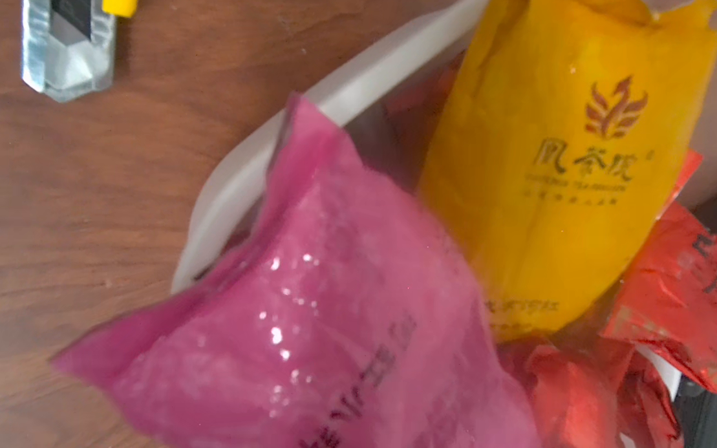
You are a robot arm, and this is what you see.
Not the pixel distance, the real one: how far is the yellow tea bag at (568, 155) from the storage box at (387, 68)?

4.7 centimeters

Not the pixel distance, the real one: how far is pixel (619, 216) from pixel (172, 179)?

13.6 centimeters

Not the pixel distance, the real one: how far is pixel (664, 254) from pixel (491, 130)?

9.5 centimeters

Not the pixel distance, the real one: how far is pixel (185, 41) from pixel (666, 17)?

12.9 centimeters

